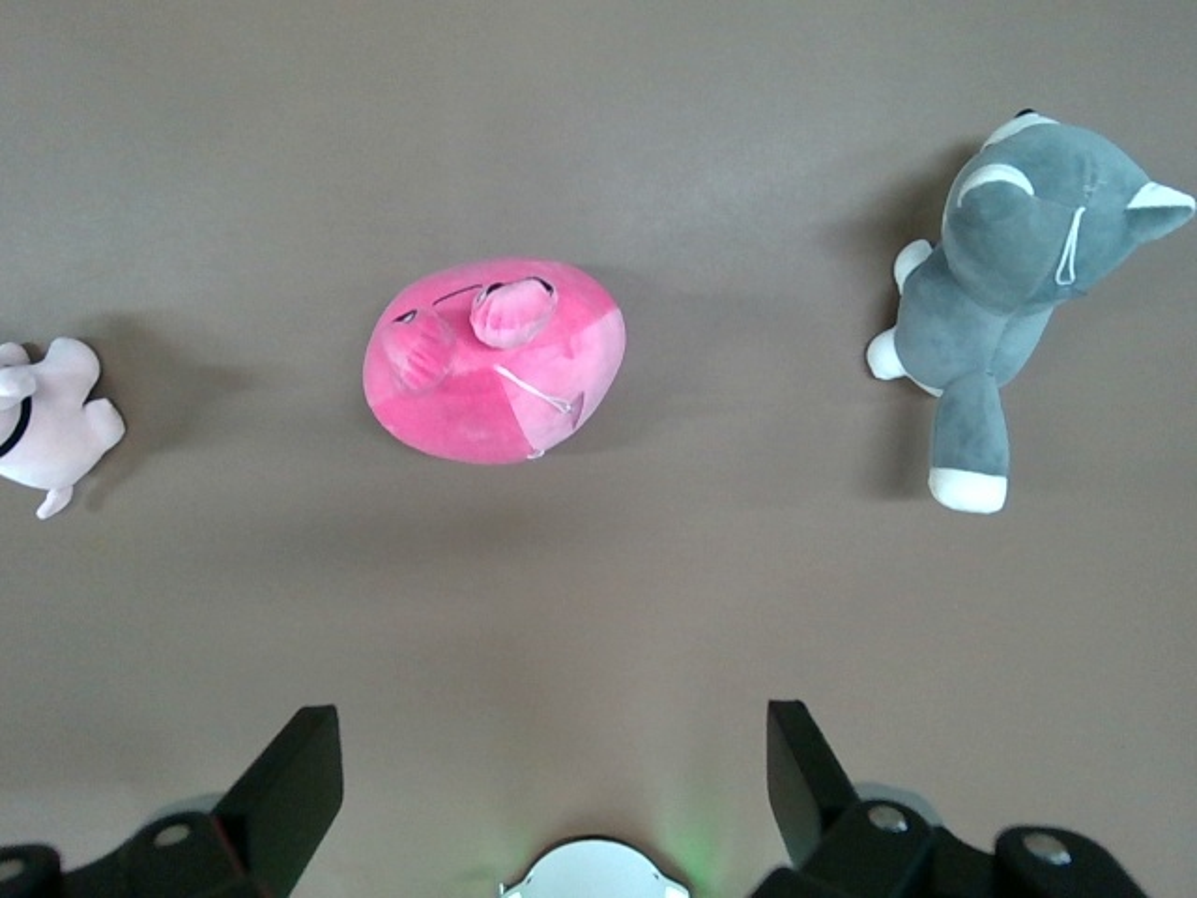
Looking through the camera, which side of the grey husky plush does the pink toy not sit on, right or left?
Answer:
right
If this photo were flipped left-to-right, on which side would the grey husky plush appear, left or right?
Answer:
left
